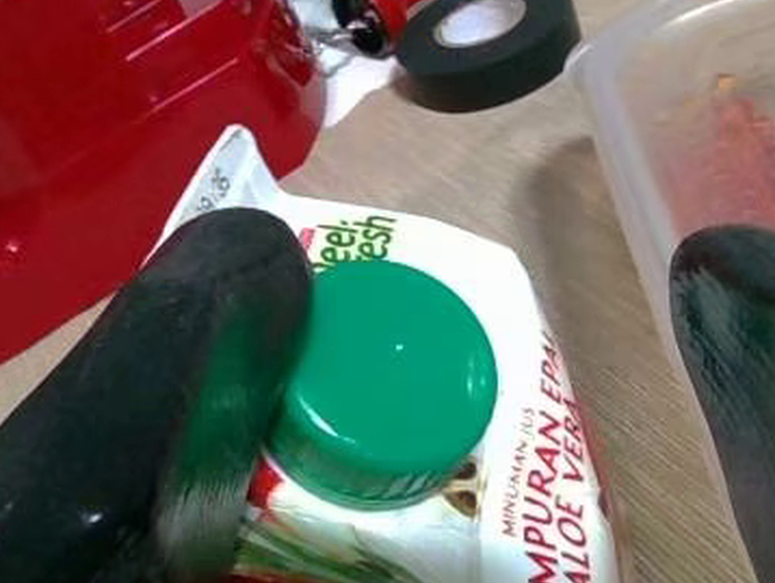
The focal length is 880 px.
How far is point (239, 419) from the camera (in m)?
0.084
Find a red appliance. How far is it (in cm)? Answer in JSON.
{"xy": [63, 50], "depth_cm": 28.7}
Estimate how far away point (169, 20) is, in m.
0.317
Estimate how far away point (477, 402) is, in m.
0.097
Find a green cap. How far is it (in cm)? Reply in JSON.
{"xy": [395, 380], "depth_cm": 9.8}
